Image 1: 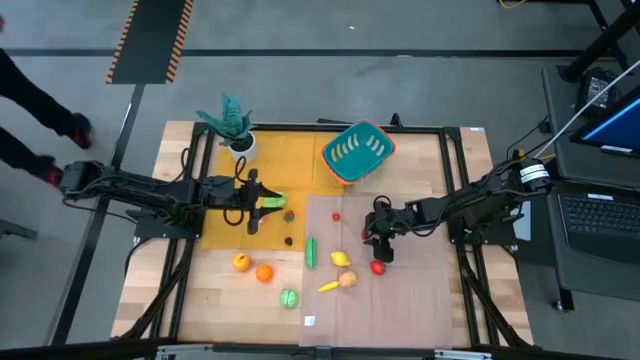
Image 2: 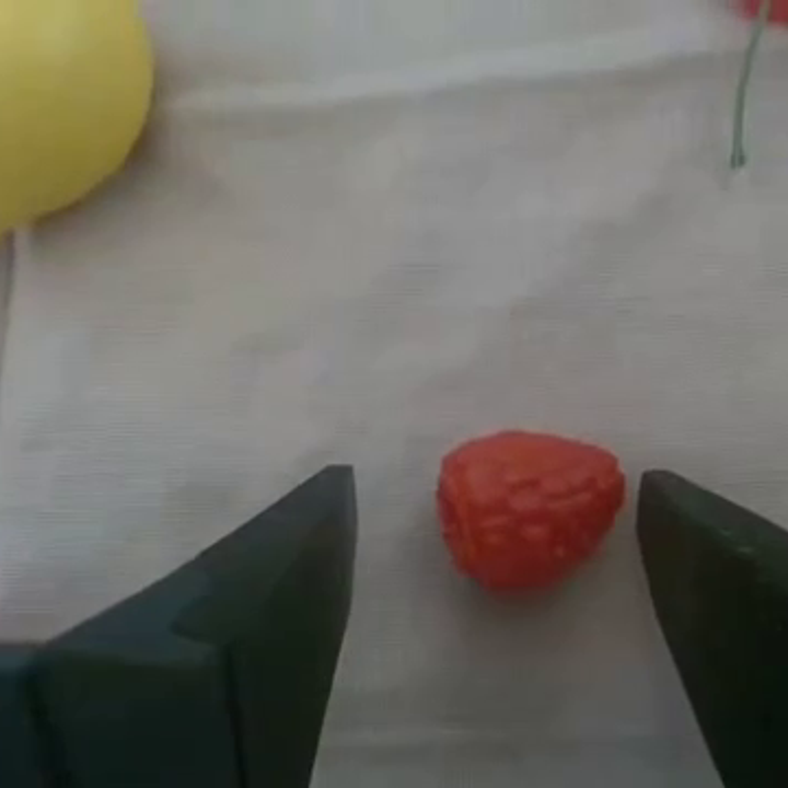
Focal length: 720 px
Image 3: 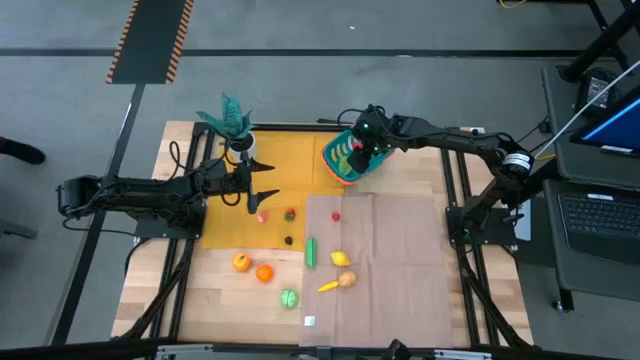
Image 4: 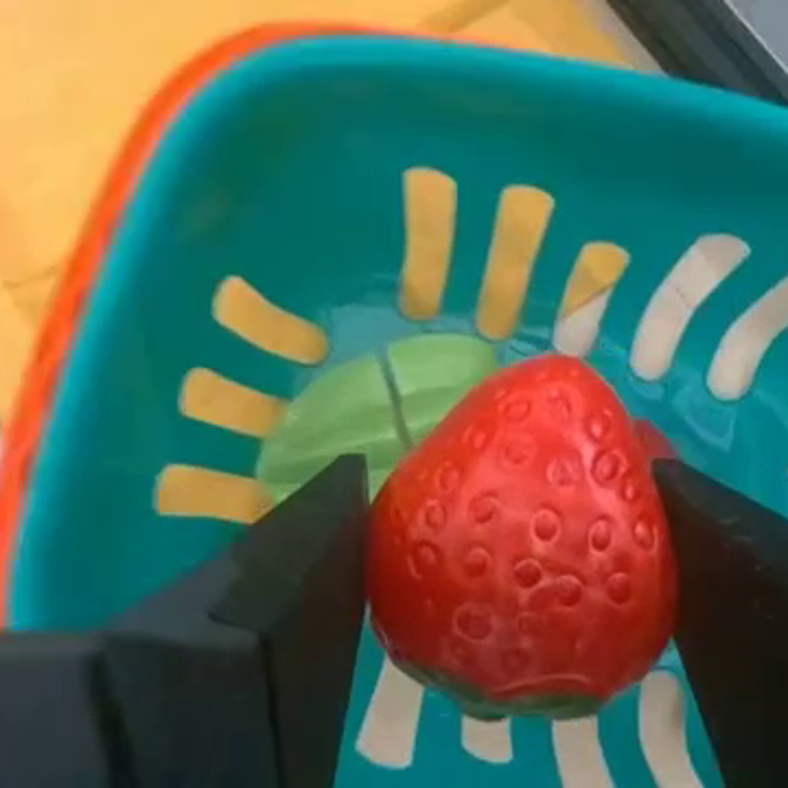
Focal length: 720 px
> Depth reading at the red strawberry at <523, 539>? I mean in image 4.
Approx. 0.087 m.
